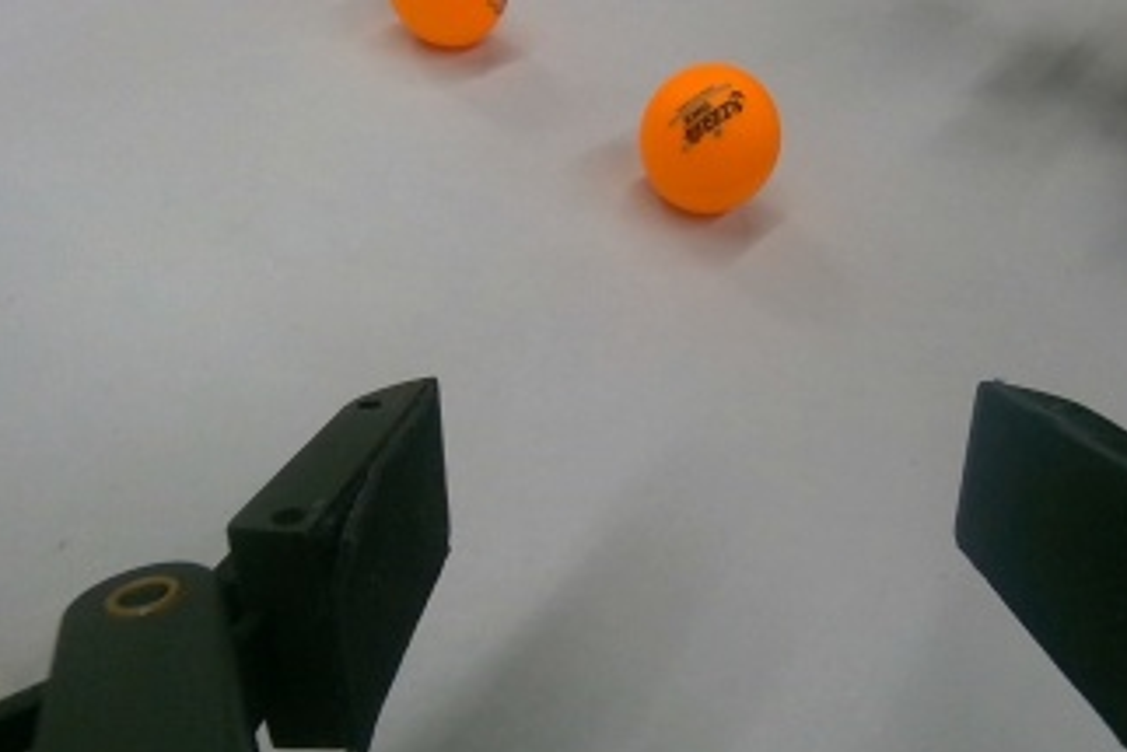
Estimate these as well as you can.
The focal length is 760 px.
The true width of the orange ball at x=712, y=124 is 3.7 centimetres.
